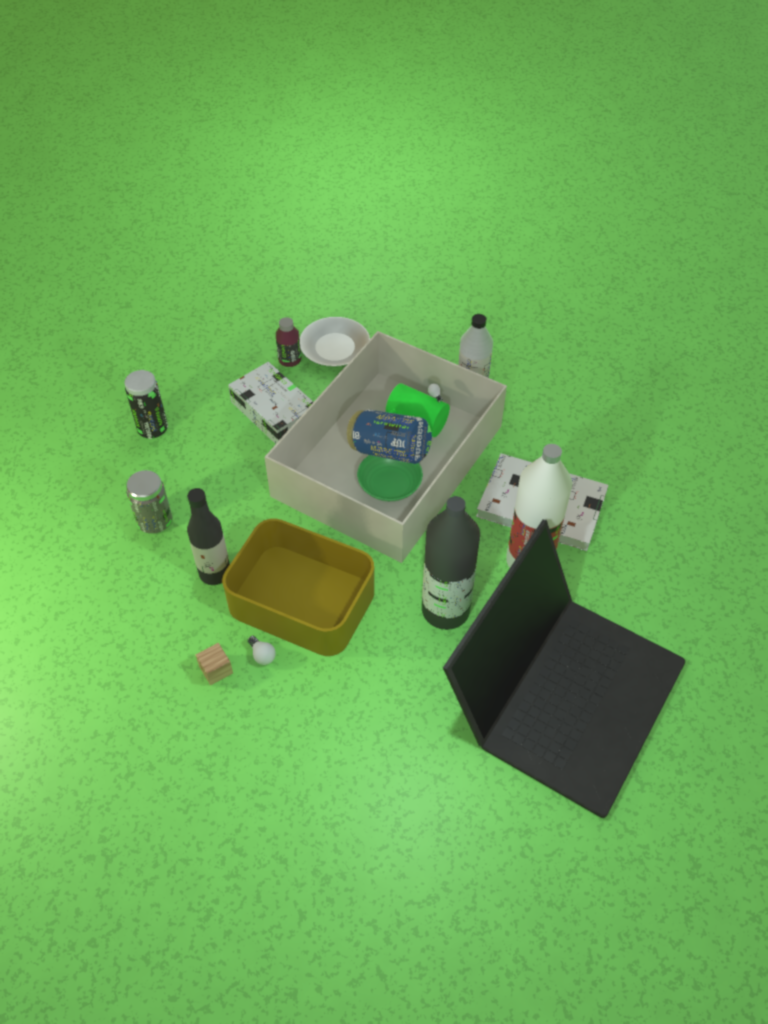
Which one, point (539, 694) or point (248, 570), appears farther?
point (248, 570)

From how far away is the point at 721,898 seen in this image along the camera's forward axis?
1.495 m

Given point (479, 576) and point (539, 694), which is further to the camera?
point (479, 576)

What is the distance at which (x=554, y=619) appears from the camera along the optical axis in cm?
175.2

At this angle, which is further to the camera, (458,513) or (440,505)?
(440,505)

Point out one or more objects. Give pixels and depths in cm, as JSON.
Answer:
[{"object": "bottle", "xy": [450, 566], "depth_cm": 161.3}]

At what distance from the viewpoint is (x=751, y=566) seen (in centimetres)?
185.6

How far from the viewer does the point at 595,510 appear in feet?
6.240

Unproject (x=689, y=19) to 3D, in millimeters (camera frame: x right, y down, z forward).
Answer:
(942, -1519, 3078)

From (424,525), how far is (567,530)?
10.57 inches

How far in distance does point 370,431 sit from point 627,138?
4.430 feet

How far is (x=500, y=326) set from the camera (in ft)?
7.370

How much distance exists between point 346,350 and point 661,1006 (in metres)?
1.396

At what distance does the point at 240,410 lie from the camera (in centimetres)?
208.8

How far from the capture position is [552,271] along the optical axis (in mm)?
2361

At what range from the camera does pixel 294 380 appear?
2143 mm

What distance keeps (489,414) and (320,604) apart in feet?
1.646

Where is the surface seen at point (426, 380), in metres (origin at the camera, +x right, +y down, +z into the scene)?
(0.089, -0.275, 2.083)
